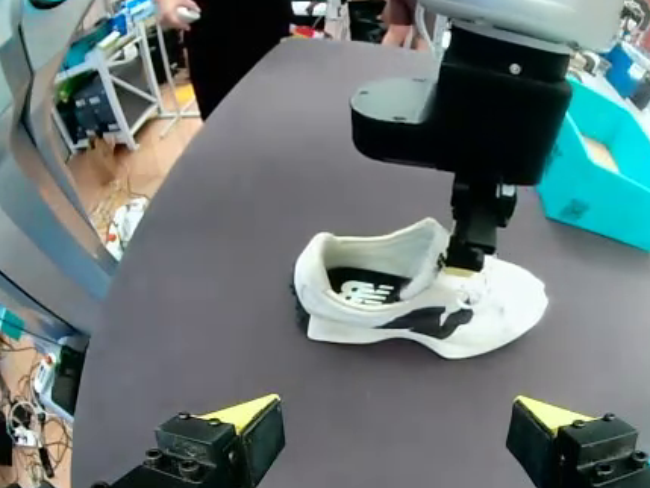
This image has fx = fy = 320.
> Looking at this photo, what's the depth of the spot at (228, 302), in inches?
about 14.6 in
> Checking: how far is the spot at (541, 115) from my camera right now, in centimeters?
about 11.5 cm
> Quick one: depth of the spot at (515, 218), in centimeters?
about 43.3 cm
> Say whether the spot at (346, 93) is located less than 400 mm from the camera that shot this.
no
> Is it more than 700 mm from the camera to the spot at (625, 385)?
no
